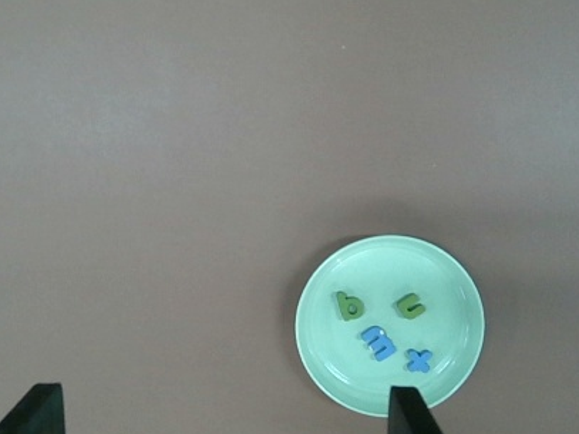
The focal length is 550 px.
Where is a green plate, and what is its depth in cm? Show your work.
Location: (359, 323)
Edge pixels: (298, 343), (480, 305)
Size in the image = √((480 - 298)² + (343 - 305)²) = 186 px
Physical size ≈ 19.8 cm
Distance from the camera = focal length × physical size / size in the image = 550 × 19.8 / 186 = 58.5 cm
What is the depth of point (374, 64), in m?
0.59
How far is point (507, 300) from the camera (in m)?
0.61
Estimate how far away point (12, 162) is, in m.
0.61
